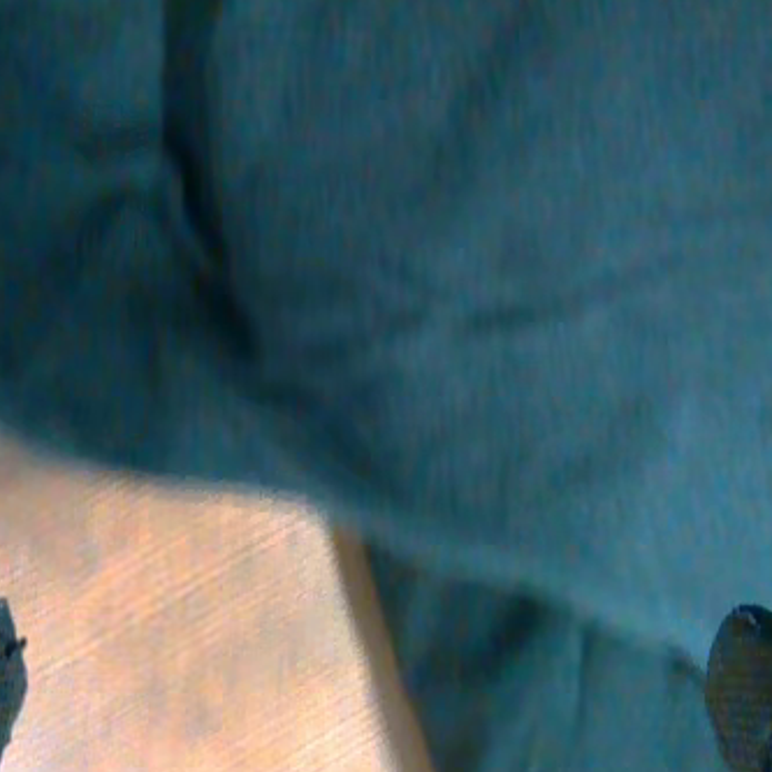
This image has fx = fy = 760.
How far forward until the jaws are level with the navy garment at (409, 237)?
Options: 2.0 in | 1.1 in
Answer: 2.0 in
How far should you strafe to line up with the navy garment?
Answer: Right: 0.3 in
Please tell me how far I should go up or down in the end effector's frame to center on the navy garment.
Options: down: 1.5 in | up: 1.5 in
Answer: up: 1.5 in
